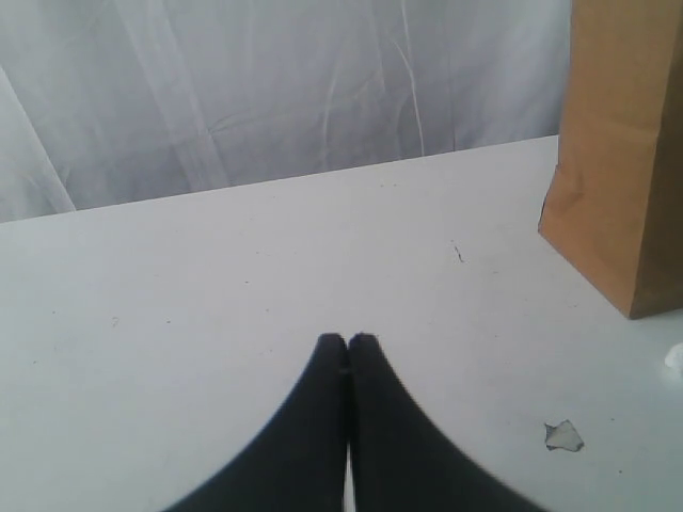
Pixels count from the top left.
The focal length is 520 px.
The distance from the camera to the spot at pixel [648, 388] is 30.3 centimeters.
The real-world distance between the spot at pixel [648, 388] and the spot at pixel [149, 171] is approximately 69.2 centimeters.
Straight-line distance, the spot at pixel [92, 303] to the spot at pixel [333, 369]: 46.9 centimeters.
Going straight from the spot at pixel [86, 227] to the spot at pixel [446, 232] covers 46.9 centimeters.
